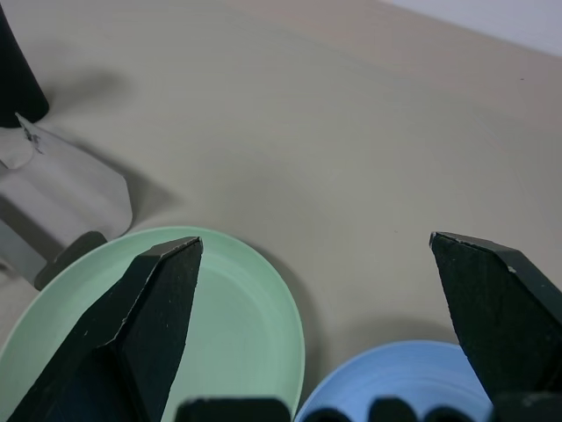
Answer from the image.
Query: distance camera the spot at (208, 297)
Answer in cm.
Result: 25 centimetres
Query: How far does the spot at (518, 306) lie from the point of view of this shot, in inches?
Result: 3 inches
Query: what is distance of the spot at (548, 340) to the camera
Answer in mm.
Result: 64 millimetres
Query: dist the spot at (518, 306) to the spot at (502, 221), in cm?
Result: 28 centimetres
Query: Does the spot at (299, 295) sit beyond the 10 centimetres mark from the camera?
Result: yes
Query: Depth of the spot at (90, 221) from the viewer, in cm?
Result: 28 centimetres
